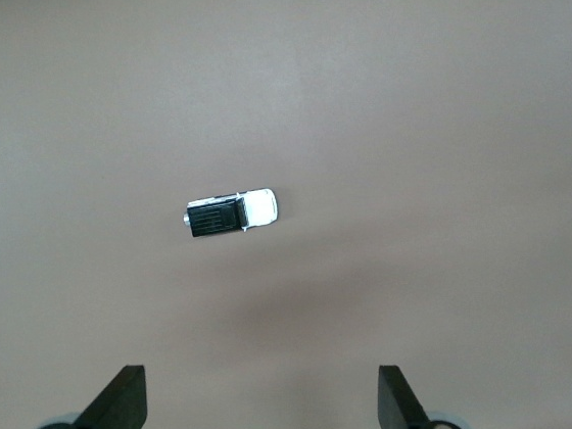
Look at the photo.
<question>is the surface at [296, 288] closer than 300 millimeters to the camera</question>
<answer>no</answer>
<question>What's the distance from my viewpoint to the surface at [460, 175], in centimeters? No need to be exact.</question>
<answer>Roughly 58 centimeters.</answer>
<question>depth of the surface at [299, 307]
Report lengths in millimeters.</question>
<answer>The camera is 618 millimeters from the surface at [299, 307].</answer>
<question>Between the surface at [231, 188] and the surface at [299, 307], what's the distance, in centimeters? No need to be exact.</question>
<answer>~21 centimeters</answer>
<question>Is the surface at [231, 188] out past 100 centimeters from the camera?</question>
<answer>no</answer>
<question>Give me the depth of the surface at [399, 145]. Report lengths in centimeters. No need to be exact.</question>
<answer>58 centimeters.</answer>
